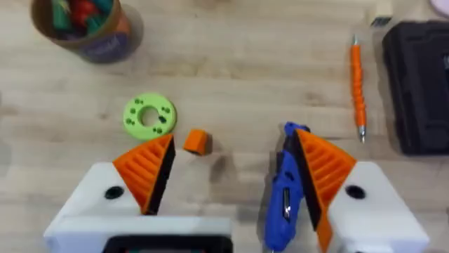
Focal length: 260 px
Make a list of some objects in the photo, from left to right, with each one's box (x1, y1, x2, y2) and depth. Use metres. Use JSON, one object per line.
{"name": "cardboard cup", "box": [31, 0, 131, 63], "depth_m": 0.437}
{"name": "green ring", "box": [123, 93, 176, 141], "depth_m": 0.451}
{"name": "orange block", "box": [183, 129, 208, 155], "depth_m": 0.373}
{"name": "blue screwdriver", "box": [264, 122, 310, 252], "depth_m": 0.392}
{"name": "orange pen", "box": [351, 35, 366, 143], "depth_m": 0.451}
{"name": "small wooden block", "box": [366, 0, 393, 27], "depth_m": 0.479}
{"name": "black plastic case", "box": [382, 22, 449, 155], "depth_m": 0.424}

